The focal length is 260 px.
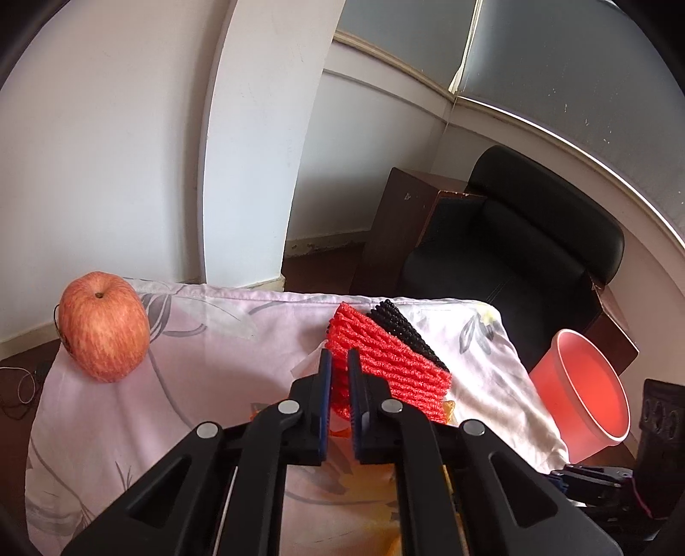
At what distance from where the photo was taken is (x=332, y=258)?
4.114 ft

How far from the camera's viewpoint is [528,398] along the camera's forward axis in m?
0.23

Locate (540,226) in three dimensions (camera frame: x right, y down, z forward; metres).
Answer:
(0.828, -0.263, 0.840)

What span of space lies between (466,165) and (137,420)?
1.60 metres

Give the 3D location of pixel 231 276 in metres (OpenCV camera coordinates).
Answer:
(-0.345, -0.044, 0.786)

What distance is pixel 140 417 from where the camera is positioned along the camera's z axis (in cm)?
13.3

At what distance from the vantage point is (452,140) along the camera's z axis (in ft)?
4.08

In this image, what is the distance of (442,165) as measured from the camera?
1.36 meters

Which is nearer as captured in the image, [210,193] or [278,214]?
[210,193]

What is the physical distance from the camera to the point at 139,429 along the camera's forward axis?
12.6cm

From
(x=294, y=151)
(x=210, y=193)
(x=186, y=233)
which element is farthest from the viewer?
(x=186, y=233)

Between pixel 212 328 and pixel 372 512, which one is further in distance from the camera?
pixel 212 328

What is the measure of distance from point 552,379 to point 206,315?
0.41 m

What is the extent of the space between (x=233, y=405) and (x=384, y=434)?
0.14m

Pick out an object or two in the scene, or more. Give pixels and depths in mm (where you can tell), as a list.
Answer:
- pink bin (587, 394)
- whole apple (103, 325)
- red foam fruit net (394, 368)
- black armchair (514, 257): 886 mm
- floral cloth (193, 385): 169 mm

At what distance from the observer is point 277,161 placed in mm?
634

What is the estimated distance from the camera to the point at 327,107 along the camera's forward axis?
2.701 feet

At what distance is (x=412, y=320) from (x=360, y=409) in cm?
21.0
